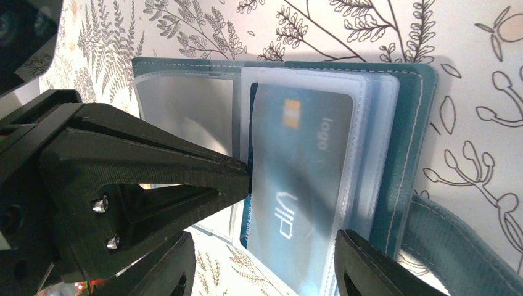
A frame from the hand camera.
How far laterally do the gripper fingers have to travel to be aligned with the blue credit card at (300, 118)? In m, please. -> 0.012 meters to the right
remaining fingertip advance to the blue credit card? In m, please. -> 0.025 meters
